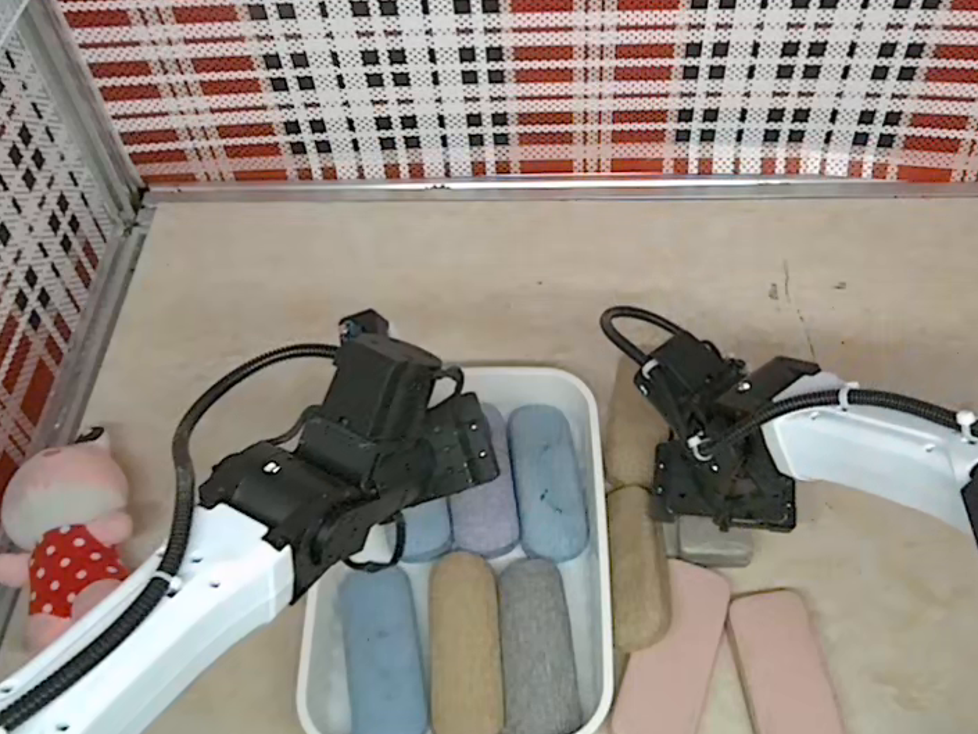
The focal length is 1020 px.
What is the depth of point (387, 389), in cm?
61.8
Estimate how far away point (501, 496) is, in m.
0.932
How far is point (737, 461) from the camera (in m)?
0.711
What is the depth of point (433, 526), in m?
0.923
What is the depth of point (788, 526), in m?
0.871
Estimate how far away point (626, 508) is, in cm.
92.2
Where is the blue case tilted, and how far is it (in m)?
(423, 527), 0.918 m
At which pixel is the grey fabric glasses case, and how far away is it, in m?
(540, 700), 0.818 m
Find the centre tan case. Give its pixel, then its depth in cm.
(465, 650), 84.4 cm
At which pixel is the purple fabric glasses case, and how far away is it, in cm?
(484, 521), 92.2 cm
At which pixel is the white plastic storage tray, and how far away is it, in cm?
(587, 393), 96.5 cm
